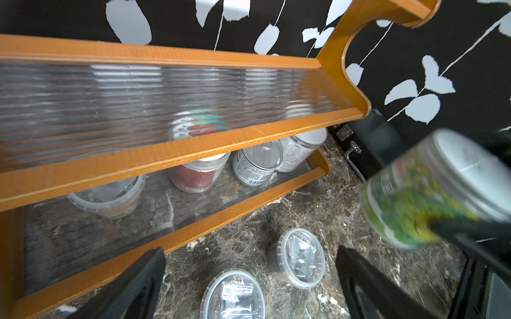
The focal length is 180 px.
fingertips—the labelled tin can @ 256,161 distance? It measures 19.2 centimeters.
fingertips—the red-labelled jar distance? It measures 16.6 centimeters.
